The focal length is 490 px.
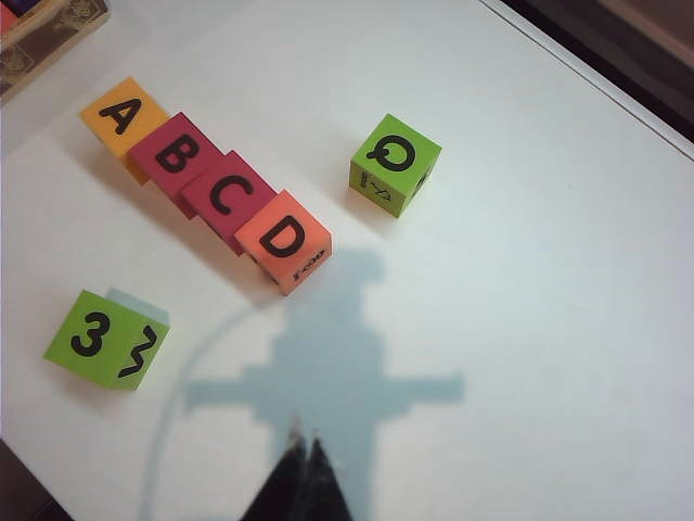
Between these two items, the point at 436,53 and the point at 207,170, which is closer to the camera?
the point at 207,170

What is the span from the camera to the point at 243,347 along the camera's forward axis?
38.4cm

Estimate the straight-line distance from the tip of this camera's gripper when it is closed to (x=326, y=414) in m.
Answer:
0.289

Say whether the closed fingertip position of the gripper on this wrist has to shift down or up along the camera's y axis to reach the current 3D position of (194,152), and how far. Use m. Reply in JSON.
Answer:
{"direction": "up", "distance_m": 0.117}

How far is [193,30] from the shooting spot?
45.8 cm

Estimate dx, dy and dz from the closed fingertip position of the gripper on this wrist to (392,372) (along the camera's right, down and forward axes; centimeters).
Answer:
(3.9, 5.1, 28.7)

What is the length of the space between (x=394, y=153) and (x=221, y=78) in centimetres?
18.4

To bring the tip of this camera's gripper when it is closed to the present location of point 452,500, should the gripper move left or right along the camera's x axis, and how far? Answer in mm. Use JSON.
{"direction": "right", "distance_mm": 81}

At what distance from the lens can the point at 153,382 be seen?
37.4 cm

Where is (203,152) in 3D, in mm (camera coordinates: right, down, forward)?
(-113, -80, 371)

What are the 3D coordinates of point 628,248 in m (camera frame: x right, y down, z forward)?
(0.232, -0.009, 0.418)

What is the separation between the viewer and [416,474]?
0.364 meters

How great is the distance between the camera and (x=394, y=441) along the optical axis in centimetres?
37.0

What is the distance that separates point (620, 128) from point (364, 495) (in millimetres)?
382

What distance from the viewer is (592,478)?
368mm

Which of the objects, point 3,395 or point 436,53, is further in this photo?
point 436,53

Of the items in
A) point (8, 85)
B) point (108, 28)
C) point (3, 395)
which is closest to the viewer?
point (3, 395)

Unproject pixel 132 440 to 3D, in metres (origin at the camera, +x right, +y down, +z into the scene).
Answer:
(-0.161, 0.133, 0.363)

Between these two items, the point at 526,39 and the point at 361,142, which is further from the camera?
the point at 526,39

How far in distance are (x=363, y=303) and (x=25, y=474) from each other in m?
0.276

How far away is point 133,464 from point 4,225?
8.64 inches

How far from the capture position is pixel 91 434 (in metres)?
0.362

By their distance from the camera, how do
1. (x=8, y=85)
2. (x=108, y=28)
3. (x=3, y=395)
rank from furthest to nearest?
(x=108, y=28) → (x=8, y=85) → (x=3, y=395)

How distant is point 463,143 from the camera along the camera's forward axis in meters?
0.438

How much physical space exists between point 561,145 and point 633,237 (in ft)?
0.327

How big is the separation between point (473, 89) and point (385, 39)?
0.095 metres

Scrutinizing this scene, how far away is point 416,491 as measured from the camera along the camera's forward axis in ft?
1.184
